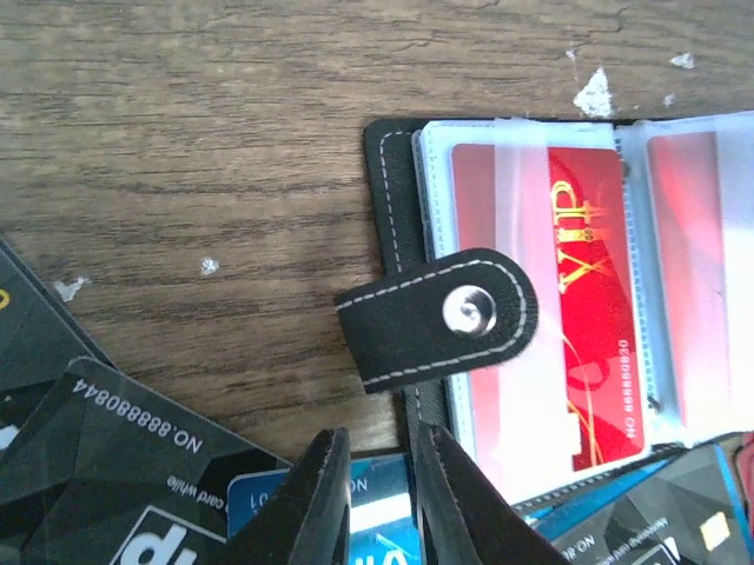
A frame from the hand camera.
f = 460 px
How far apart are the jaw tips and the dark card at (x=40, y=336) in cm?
About 7.2 centimetres
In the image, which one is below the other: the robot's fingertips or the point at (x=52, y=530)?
The point at (x=52, y=530)
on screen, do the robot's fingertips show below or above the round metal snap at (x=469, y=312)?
Below
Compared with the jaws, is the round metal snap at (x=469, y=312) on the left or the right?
Right
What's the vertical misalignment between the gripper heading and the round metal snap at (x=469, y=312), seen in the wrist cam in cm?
Up: 3.1 centimetres
